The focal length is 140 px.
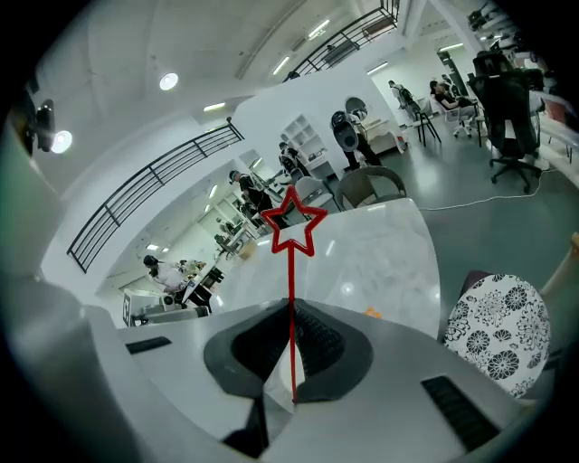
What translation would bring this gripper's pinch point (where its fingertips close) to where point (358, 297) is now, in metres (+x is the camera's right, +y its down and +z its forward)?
(0.158, 0.094, 0.169)

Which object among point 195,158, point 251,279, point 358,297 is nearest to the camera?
point 358,297

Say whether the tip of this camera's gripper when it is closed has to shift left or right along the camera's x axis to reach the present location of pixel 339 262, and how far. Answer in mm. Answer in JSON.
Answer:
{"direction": "right", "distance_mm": 149}

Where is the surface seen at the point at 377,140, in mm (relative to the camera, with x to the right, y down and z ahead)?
(1820, -1965, 2299)

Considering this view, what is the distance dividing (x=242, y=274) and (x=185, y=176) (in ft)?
12.275

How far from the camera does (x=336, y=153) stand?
3.096 meters

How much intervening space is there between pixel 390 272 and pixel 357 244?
5.64 inches

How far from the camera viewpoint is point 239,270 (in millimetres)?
884

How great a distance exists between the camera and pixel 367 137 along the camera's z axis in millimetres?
2310

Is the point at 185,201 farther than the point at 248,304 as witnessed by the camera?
Yes

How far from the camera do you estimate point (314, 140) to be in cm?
313.2

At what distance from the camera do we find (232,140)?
393.1 cm

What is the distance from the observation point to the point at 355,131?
164.2 centimetres

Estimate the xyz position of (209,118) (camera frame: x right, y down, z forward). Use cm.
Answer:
(-288.5, -396.3, 347.9)

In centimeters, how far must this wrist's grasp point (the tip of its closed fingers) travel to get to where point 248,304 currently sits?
52.5

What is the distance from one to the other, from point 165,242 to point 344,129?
628.2 centimetres

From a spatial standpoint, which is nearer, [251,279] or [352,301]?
[352,301]

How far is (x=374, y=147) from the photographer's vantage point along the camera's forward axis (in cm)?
245.9

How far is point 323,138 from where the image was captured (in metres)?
2.986

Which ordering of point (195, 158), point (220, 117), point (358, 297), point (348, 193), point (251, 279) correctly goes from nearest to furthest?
point (358, 297) < point (251, 279) < point (348, 193) < point (195, 158) < point (220, 117)

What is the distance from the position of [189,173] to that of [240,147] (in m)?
1.839

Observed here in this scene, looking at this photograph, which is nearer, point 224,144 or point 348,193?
point 348,193

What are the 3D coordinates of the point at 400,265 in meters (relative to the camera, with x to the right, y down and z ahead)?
(0.245, 0.075, 0.257)

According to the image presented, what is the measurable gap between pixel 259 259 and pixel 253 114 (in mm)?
4515

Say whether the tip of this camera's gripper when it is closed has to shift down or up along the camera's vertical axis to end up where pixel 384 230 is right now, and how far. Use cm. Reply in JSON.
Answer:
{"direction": "up", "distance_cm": 6.0}

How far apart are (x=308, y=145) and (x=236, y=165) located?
235.9 centimetres

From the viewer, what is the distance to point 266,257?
76.5 cm
